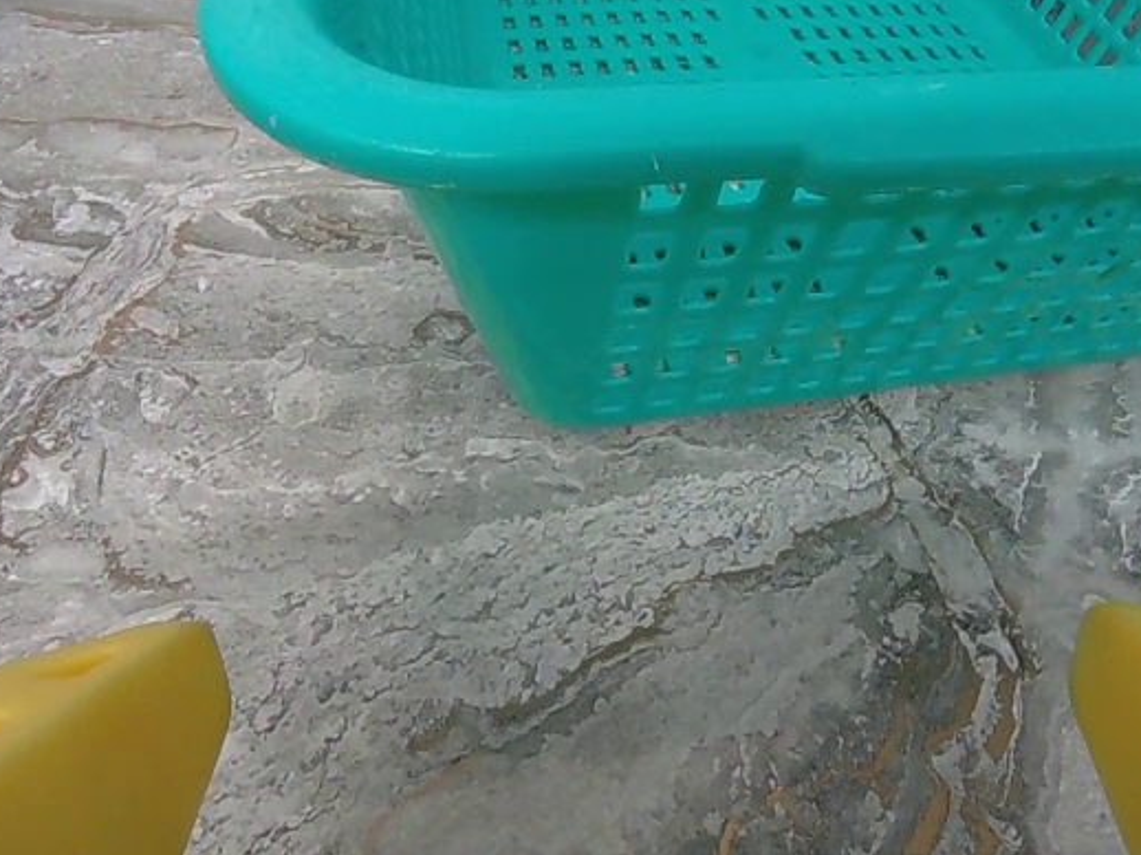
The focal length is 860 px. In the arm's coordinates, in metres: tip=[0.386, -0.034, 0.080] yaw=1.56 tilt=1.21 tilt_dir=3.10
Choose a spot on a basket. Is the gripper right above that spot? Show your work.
Basket: pixel (765, 102)
Where the gripper would land: (620, 818)
Offset right in the image ≈ 0.009 m
Offset up in the image ≈ 0.036 m
Image right, in the arm's axes = (cos(yaw), sin(yaw)) = (cos(1.56), sin(1.56)) = (0.011, 1.000)
Image up, in the arm's axes = (-sin(yaw), cos(yaw)) = (-1.000, 0.011)
Move = offset right × image right + offset up × image up = 0.009 × (0.011, 1.000) + 0.036 × (-1.000, 0.011) = (-0.036, 0.009) m
Target = tip + move = (0.386, -0.034) + (-0.036, 0.009) = (0.350, -0.025) m
Length of the move = √((-0.036)² + 0.009²) = 0.037 m
Lined up (within 0.02 m)? 0.037 ≥ 0.02, so no
